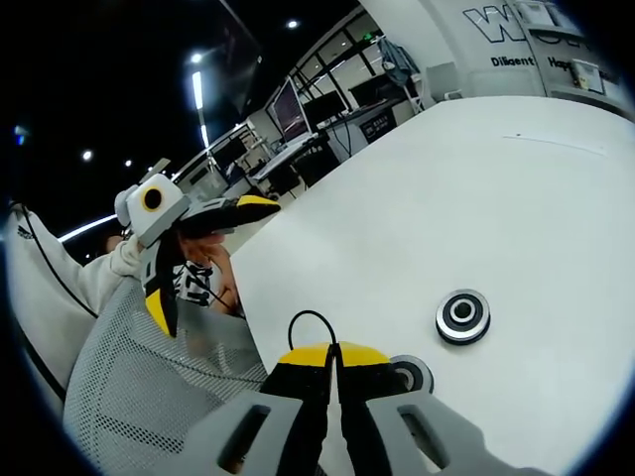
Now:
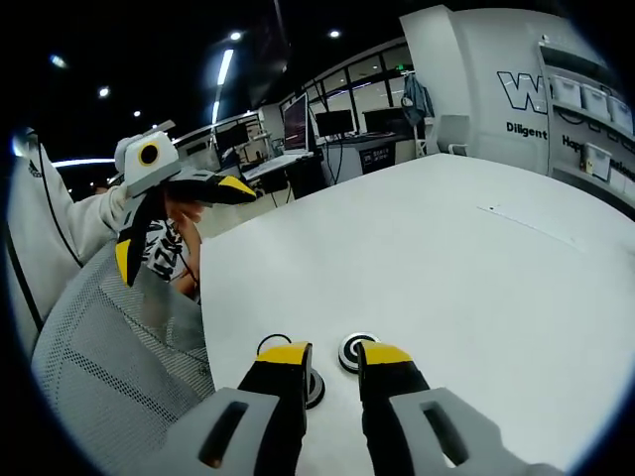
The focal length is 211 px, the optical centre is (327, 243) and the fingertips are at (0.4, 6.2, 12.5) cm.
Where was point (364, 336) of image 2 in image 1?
[464, 295]
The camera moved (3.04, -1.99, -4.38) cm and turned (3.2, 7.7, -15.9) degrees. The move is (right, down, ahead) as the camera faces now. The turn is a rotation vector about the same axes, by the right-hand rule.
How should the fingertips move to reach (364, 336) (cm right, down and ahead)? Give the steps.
In image 1: (464, 295)
Lens distortion: too large to triangulate
Estimated depth ≈ 18.5 cm
Right of the camera ≈ 3.6 cm
Down from the camera ≈ 8.9 cm
Offset = (right, down, depth) - fingertips = (3.6, 8.9, 18.5) - (0.4, 6.2, 12.5) = (3.2, 2.7, 6.0) cm
If I closed now, would that point be between the fingertips? no
